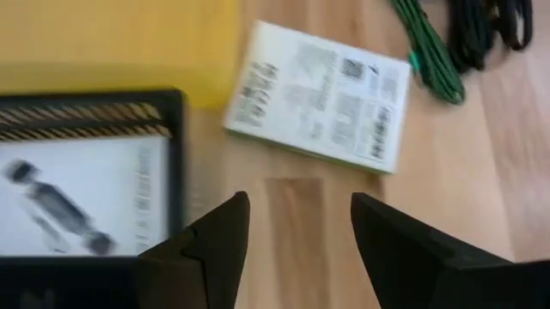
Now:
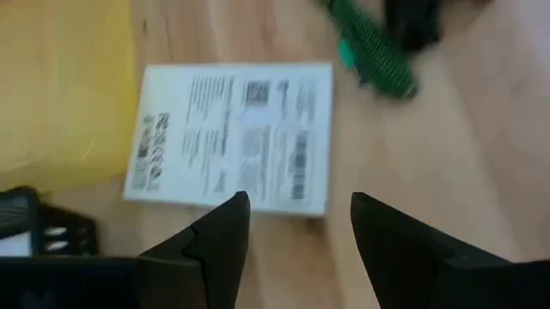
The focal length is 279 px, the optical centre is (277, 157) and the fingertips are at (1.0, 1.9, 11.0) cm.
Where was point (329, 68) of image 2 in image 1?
[408, 66]
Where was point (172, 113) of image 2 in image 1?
[279, 66]
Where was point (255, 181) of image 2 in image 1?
[345, 136]
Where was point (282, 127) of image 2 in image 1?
[370, 100]
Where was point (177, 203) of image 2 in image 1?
[274, 141]
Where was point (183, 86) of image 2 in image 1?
[291, 47]
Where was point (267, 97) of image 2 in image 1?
[360, 75]
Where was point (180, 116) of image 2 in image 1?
[286, 71]
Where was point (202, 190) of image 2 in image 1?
[300, 134]
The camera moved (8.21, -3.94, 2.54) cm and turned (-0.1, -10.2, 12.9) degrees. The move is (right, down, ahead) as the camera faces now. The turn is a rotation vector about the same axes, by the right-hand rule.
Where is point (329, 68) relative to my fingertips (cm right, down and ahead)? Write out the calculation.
In image 1: (408, 66)
Lens distortion: small
Without the rotation = (408, 66) rotated by (0.1, 10.2, -12.9) degrees = (447, 21)
Parallax in x = 447 - 329 = 118 px
Pixels from centre = 447 - 277 = 170 px
Depth = (focal length * move right - pixels from centre * move ahead) / parallax = (279 * 8.21 - 170 * 2.54) / 118 = (2290.59 - 431.8) / 118 = 1858.79 / 118 = 15.8 cm
Right of the camera = (x - centre x) * depth / focal length = (329 - 277) * 15.8 / 279 = 2.9 cm
Down from the camera = (y - centre y) * depth / focal length = (68 - 157) * 15.8 / 279 = -5.0 cm
Offset = (right, down, depth) - fingertips = (2.9, -5.0, 15.8) - (1.0, 1.9, 11.0) = (1.9, -6.9, 4.8) cm
Between the fingers? no
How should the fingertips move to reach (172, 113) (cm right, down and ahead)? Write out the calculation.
In image 1: (279, 66)
Lens distortion: small
Without the rotation = (279, 66) rotated by (0.1, 10.2, -12.9) degrees = (308, 61)
Parallax in x = 308 - 172 = 136 px
Pixels from centre = 308 - 277 = 31 px
Depth = (focal length * move right - pixels from centre * move ahead) / parallax = (279 * 8.21 - 31 * 2.54) / 136 = (2290.59 - 78.74) / 136 = 2211.85 / 136 = 16.3 cm
Right of the camera = (x - centre x) * depth / focal length = (172 - 277) * 16.3 / 279 = -6.1 cm
Down from the camera = (y - centre y) * depth / focal length = (113 - 157) * 16.3 / 279 = -2.6 cm
Offset = (right, down, depth) - fingertips = (-6.1, -2.6, 16.3) - (1.0, 1.9, 11.0) = (-7.1, -4.5, 5.3) cm
Between the fingers? no
